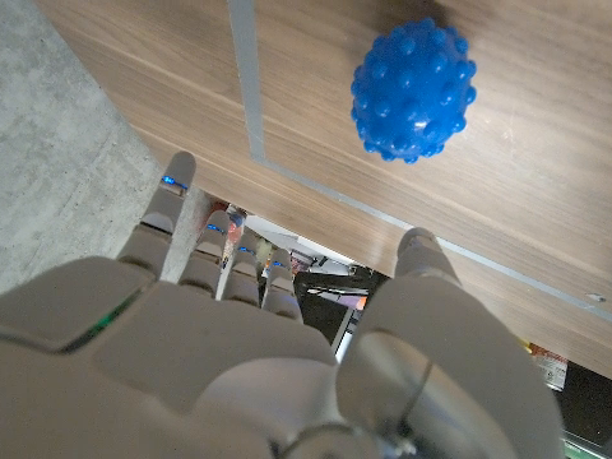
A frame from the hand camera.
What's the depth of the spot at pixel (548, 21) in this frame (metres)?
=> about 0.128 meters
Tell me if the spot at pixel (522, 240) is nearer to the camera than 0.6 meters. Write 1 for yes and 0 for no.
=> 1
Which has the lower depth value, the stress ball at pixel (413, 88) or the spot at pixel (478, 123)?
=> the stress ball at pixel (413, 88)
what depth is the spot at pixel (287, 103) at
In metres, please.
=> about 0.242 meters
Taking depth into account, what's the distance between the stress ball at pixel (413, 88) and the spot at pixel (522, 240) (metres)?
=> about 0.237 meters
How far is the spot at pixel (341, 119) from where the picture was taken (metres)?
=> about 0.231 meters
Please determine how far apart the spot at pixel (457, 87) and the spot at pixel (478, 123) are. In metres, please.
=> about 0.075 meters
